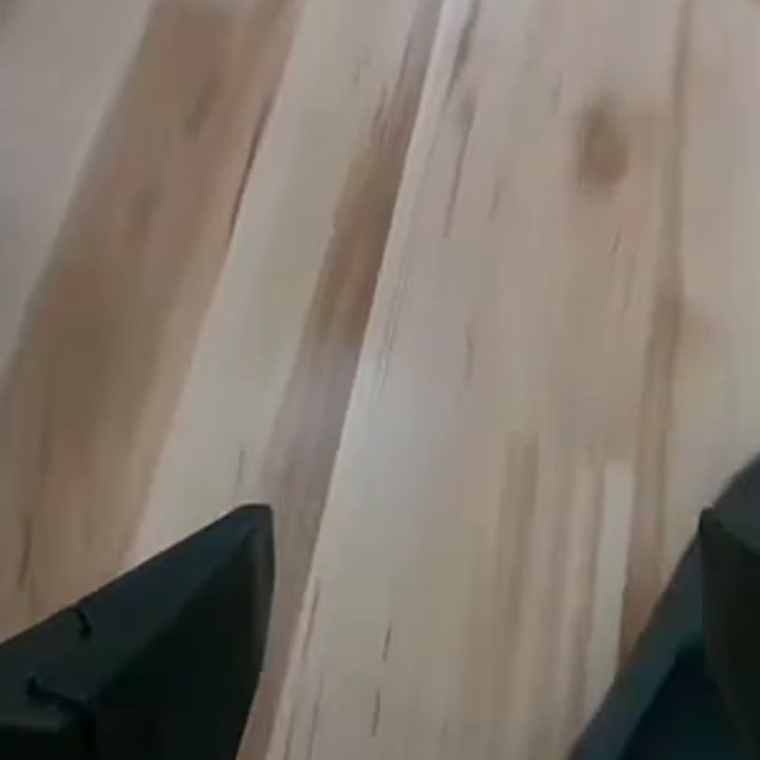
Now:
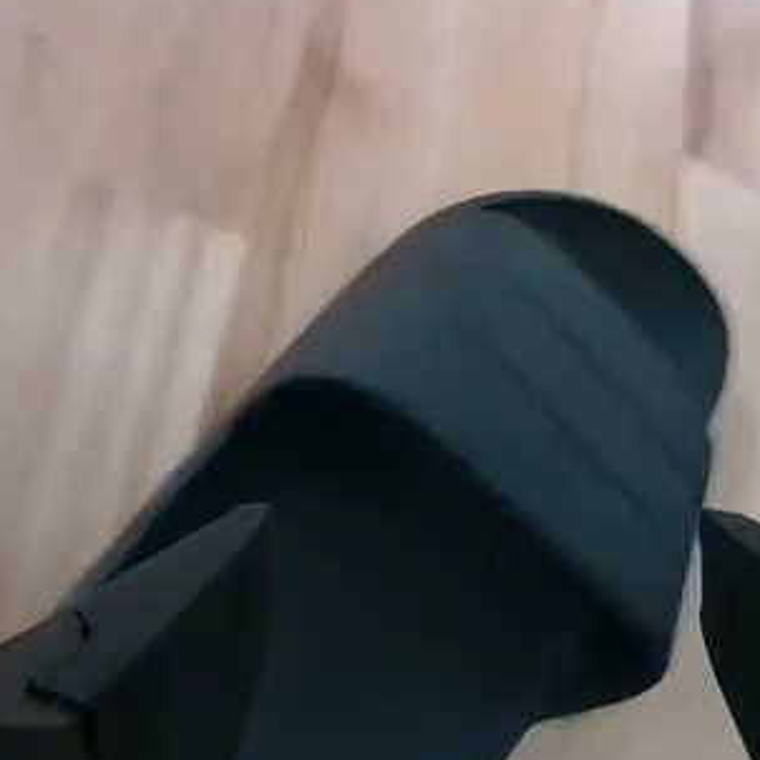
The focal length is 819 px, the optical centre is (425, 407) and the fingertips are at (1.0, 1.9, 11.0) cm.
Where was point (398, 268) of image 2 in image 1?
[751, 503]
